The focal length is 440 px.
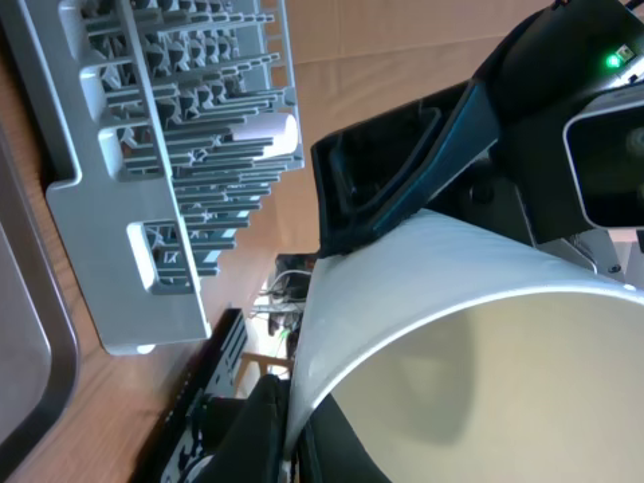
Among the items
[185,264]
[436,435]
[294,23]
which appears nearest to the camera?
[436,435]

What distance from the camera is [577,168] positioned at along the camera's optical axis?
15.3cm

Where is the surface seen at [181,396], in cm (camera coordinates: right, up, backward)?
(-16.5, -18.2, -49.7)

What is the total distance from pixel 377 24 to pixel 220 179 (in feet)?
1.702

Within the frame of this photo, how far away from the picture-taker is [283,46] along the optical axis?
2.289 ft

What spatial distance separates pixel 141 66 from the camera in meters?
0.267

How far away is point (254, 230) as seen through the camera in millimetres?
800

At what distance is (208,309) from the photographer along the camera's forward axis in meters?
0.592

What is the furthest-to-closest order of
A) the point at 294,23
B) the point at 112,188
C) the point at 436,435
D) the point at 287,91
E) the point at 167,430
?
1. the point at 294,23
2. the point at 287,91
3. the point at 167,430
4. the point at 112,188
5. the point at 436,435

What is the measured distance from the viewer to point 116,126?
11.11 inches

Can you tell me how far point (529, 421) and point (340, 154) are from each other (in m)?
0.098

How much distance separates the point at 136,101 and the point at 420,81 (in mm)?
690

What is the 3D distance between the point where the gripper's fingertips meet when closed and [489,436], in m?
0.064

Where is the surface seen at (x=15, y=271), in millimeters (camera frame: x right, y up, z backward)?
(-207, -20, -276)

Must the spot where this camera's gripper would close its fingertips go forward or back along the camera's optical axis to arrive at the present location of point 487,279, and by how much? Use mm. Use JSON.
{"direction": "back", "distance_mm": 22}

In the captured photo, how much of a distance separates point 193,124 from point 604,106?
41.3 cm

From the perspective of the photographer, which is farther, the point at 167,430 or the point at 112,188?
the point at 167,430

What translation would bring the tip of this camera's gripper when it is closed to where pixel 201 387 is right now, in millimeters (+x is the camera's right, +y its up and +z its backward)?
(-136, -142, -420)

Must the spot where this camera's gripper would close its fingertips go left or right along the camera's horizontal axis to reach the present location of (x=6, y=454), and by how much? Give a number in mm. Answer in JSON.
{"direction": "left", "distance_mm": 193}

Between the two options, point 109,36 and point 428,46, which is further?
point 428,46

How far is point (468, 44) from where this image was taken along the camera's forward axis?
0.819 m

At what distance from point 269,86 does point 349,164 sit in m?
0.616

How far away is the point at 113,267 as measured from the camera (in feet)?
1.080

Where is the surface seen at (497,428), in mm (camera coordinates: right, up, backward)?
(47, -51, -122)

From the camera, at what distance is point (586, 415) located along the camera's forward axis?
0.341 feet
